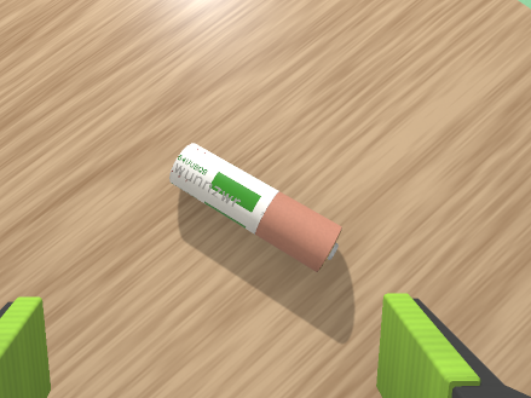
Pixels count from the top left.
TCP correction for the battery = 0.012 meters to the right, then 0.029 meters up
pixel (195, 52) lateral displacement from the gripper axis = 0.006 meters to the left
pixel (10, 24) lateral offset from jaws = 0.081 meters to the left
